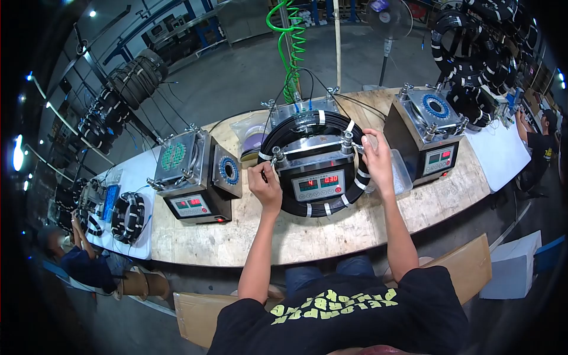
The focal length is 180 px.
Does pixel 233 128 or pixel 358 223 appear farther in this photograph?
pixel 233 128

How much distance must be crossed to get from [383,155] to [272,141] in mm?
259

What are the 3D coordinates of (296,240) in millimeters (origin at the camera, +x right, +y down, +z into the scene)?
(2, 262, 600)

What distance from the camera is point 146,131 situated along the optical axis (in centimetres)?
87.3

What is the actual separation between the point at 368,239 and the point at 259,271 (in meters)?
0.382

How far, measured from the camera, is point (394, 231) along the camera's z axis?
1.127 feet

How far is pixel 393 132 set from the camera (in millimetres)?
648

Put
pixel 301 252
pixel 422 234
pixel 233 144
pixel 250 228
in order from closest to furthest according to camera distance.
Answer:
pixel 301 252 < pixel 250 228 < pixel 233 144 < pixel 422 234

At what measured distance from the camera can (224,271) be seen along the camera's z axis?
1.180 metres

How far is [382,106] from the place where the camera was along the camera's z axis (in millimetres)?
814

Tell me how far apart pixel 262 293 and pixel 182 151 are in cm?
48.1

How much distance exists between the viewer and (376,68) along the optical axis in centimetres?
201.0

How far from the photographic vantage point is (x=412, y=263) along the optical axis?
0.322 meters

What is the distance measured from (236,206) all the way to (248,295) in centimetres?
39.2

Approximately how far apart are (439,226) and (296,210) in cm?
122.9

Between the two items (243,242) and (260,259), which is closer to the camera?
(260,259)

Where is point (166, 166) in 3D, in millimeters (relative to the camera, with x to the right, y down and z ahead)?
(-426, 3, 489)

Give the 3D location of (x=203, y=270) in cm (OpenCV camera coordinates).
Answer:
(-80.1, 91.1, 123.6)

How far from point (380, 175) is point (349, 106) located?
57.6cm

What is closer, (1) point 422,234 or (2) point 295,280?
(2) point 295,280

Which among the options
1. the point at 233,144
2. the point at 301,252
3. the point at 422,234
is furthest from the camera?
the point at 422,234

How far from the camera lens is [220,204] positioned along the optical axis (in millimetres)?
687

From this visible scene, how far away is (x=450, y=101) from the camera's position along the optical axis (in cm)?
72.4
